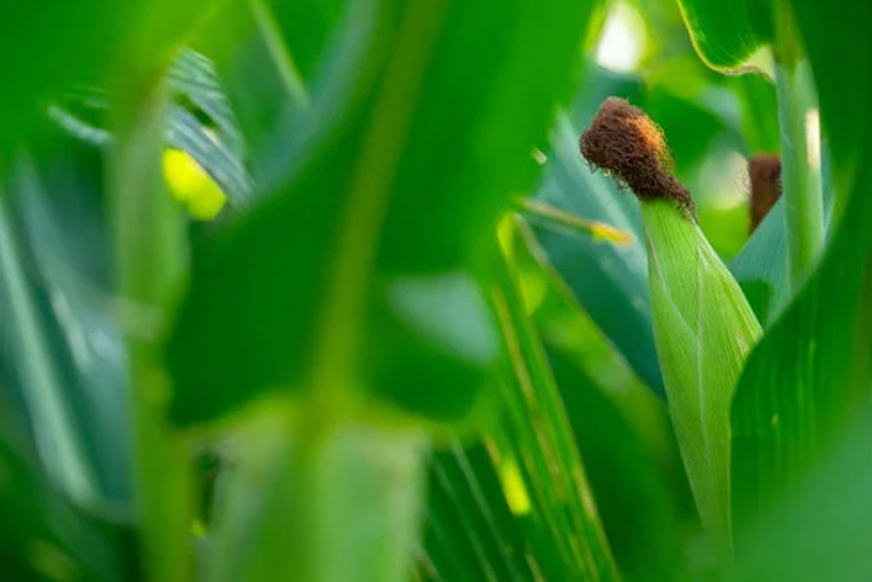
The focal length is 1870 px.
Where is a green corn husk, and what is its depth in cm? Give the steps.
Pixel: (698, 353)
Edge pixels: (677, 203), (723, 559)
Apparent size = sqrt((723 - 677)^2 + (559 - 203)^2) = 359 px
Physical size: about 21.0 cm
Depth = focal length * physical size / apparent size = 1870 * 21.0 / 359 = 109.4 cm
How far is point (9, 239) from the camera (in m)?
1.008
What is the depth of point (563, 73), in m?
0.691
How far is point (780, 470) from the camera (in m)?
0.988
